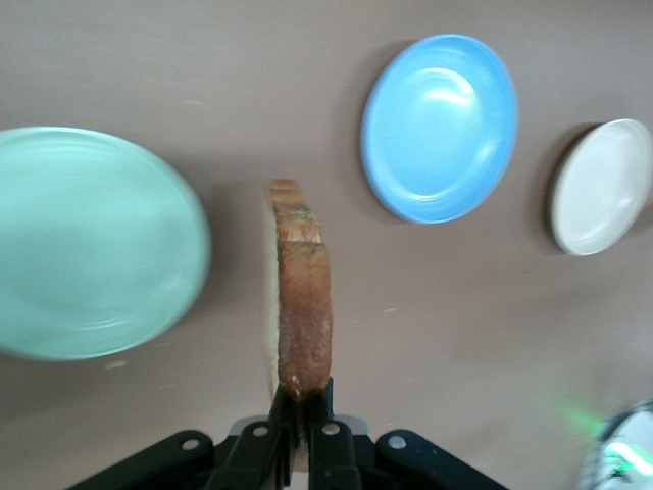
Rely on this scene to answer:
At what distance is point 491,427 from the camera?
68.2cm

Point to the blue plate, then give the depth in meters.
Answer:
[441, 128], 0.444 meters

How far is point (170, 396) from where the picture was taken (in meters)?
0.430

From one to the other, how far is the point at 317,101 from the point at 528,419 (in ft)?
2.218

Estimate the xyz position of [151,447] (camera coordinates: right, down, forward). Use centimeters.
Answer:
(-4.9, 5.5, 10.9)

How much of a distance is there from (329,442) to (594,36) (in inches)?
23.83

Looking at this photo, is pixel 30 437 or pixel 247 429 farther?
pixel 30 437

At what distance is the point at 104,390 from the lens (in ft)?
1.315

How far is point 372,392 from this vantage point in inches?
21.50

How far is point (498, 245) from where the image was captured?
548mm

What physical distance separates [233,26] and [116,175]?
0.164 metres

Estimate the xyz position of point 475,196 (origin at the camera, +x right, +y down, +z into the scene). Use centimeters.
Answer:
(17.9, -6.5, 48.5)

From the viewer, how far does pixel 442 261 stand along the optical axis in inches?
20.42

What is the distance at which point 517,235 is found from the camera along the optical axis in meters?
0.557

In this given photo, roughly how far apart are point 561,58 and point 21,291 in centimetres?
63.4

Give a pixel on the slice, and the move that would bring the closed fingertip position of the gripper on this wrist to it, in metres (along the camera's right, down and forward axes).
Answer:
[303, 296], offset (0.001, -0.047, -0.032)

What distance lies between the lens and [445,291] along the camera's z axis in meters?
0.538

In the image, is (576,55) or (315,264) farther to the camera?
(576,55)
